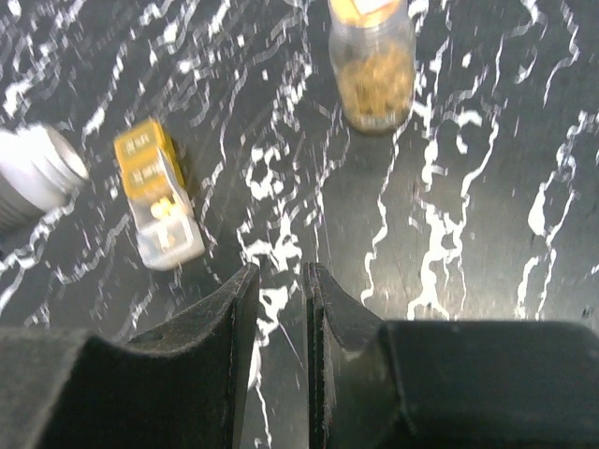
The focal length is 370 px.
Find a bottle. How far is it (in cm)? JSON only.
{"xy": [372, 36], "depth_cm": 18.8}
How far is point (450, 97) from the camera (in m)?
0.257
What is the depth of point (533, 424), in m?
0.029
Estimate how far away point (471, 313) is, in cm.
21.4
